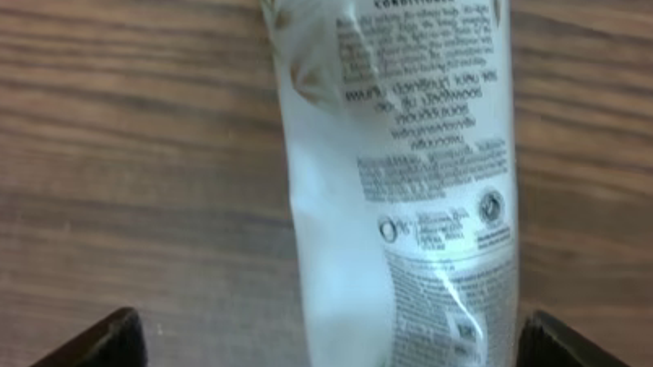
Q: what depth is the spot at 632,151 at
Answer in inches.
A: 6.1 in
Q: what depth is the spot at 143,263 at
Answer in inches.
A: 6.8 in
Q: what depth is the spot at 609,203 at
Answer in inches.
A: 6.3 in
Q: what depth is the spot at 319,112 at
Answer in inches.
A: 4.5 in
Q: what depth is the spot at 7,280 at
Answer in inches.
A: 6.9 in
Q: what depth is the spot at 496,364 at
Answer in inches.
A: 4.9 in
